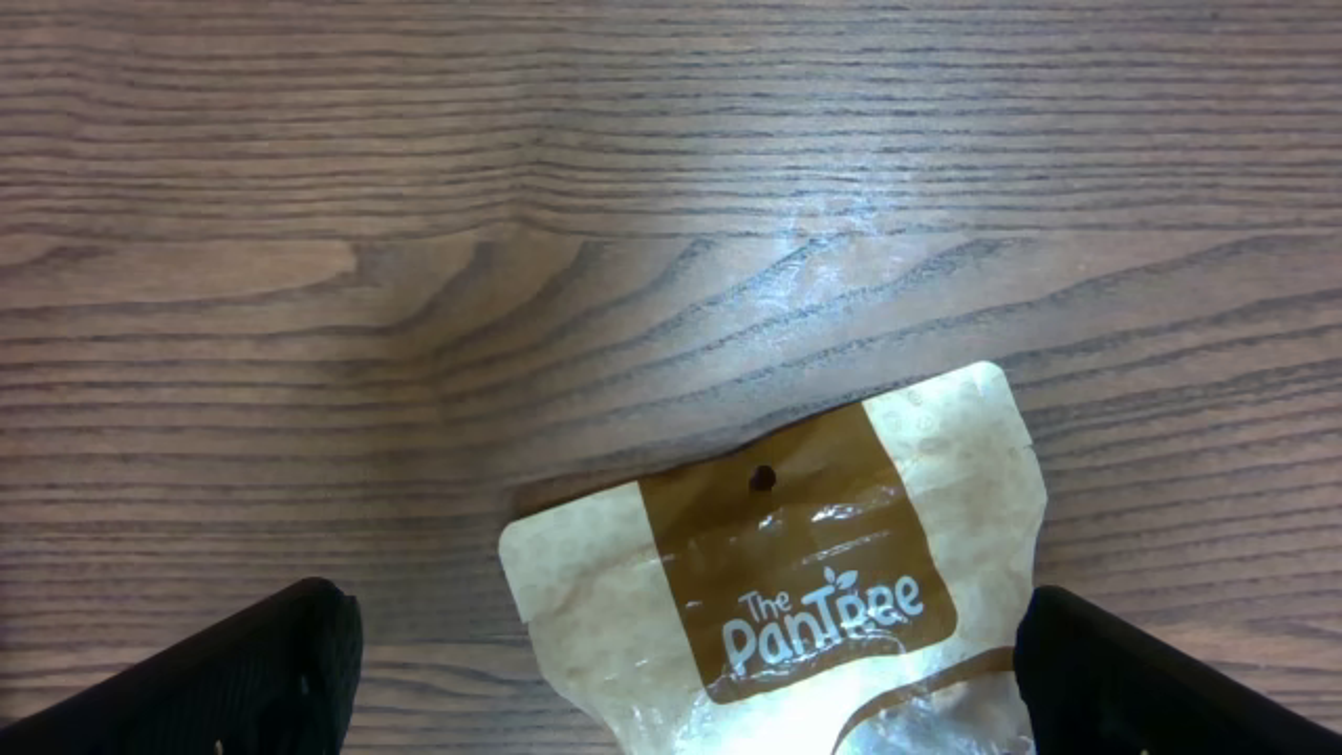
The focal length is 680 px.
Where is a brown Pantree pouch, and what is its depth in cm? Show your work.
Location: (770, 596)
Edge pixels: (566, 698), (1035, 547)
Apparent span = sqrt((1035 - 566)^2 + (698 - 547)^2) = 493 px
True span ≈ 14.3 cm
Depth = focal length * true span / apparent span = 680 * 14.3 / 493 = 19.7 cm
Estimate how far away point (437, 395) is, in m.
0.200
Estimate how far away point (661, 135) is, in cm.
19.2
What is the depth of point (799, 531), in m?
0.186
